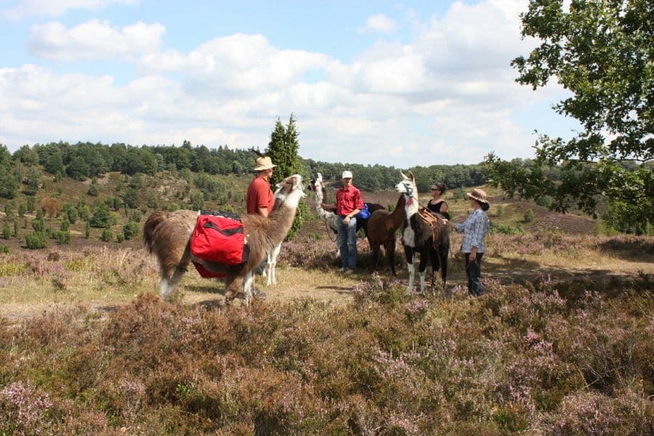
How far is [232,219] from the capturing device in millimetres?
7191

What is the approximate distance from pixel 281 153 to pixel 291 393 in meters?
21.4

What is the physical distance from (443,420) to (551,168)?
10714 mm

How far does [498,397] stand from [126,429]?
142 inches

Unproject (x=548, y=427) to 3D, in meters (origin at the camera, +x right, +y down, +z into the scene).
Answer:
(1.99, 1.88, 4.49)

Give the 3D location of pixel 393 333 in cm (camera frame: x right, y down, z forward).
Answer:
(87, 151, 655)

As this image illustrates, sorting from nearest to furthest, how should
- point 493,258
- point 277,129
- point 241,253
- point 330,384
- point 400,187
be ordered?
1. point 330,384
2. point 241,253
3. point 400,187
4. point 493,258
5. point 277,129

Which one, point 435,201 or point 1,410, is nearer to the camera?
point 1,410

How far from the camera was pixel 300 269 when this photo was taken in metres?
13.4

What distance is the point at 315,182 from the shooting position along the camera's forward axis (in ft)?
43.1

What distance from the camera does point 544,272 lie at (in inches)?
543

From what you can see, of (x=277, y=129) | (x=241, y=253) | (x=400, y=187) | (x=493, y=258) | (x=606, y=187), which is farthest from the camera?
(x=277, y=129)

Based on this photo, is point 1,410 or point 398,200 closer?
point 1,410

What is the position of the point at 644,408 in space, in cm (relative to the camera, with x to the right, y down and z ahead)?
(276, 166, 436)

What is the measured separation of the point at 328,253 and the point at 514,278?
17.2ft

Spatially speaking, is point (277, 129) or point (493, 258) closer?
point (493, 258)

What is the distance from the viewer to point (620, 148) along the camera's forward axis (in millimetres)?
12305

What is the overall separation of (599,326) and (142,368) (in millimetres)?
5485

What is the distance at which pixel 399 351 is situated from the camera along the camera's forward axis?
6117 millimetres

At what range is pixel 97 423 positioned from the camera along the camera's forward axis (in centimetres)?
433

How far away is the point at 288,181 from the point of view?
8.59 metres

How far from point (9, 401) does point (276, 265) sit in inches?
384

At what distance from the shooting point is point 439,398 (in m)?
4.94
